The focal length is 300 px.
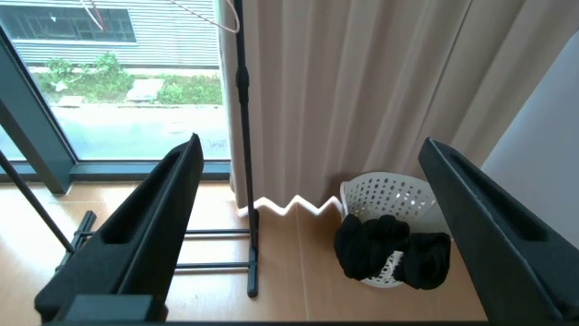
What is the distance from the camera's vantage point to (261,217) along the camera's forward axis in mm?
1288

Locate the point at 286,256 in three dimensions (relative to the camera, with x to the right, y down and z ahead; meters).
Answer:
(-0.012, 0.367, 1.173)

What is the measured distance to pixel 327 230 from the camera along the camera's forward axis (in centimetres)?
125.6

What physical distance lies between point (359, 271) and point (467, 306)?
0.526m

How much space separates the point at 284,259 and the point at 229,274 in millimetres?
218

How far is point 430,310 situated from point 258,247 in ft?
2.211

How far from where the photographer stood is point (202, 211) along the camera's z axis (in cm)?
130.4

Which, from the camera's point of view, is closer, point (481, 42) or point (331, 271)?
point (481, 42)

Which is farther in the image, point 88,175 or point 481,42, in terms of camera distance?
point 88,175

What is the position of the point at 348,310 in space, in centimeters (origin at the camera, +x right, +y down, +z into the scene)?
(21.2, 52.4, 105.1)

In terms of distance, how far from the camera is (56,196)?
1.365 meters

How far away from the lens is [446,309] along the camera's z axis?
3.514 feet

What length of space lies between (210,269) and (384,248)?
2.123 feet

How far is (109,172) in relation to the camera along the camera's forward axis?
146.6 centimetres

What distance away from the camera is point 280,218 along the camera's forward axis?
129.1 cm

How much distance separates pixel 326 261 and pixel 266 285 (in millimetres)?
249

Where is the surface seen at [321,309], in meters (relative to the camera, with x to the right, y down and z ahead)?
(0.113, 0.518, 1.047)

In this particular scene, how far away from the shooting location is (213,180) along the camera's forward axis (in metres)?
1.435

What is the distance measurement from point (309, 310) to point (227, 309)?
0.286m

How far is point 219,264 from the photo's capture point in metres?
1.128
